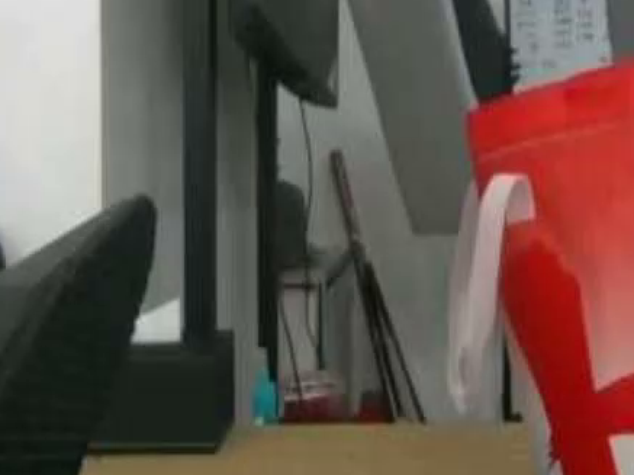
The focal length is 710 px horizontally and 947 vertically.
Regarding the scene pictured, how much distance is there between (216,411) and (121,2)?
1.492 ft

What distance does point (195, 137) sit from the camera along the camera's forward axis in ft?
3.469

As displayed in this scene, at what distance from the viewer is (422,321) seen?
3048 mm

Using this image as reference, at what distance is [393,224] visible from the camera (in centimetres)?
305.9

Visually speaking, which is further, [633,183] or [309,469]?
[309,469]

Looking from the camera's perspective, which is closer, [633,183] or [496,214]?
[633,183]

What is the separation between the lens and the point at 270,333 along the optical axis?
1582 mm

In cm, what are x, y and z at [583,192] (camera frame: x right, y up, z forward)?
(15.4, 1.9, 38.5)

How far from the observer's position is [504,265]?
0.442 metres

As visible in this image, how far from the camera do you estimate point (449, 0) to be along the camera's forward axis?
169.9cm

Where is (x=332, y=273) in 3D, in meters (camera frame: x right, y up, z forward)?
(0.073, -0.102, 2.612)

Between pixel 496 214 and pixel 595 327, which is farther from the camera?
pixel 496 214

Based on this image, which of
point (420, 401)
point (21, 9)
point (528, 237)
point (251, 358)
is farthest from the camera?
point (420, 401)

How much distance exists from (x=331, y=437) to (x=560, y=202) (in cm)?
53.6

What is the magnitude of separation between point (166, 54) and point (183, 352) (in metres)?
0.455

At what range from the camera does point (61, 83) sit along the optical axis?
0.950m

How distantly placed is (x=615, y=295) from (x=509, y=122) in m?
0.104

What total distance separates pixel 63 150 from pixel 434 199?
4.089 ft

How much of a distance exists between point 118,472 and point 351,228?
7.287 feet

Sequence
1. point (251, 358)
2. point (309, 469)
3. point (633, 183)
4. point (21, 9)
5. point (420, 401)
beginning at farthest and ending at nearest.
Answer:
1. point (420, 401)
2. point (251, 358)
3. point (21, 9)
4. point (309, 469)
5. point (633, 183)

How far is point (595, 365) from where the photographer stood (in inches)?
15.07

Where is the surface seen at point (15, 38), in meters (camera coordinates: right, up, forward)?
(-0.390, 0.196, 0.955)

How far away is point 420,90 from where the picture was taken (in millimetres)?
1890
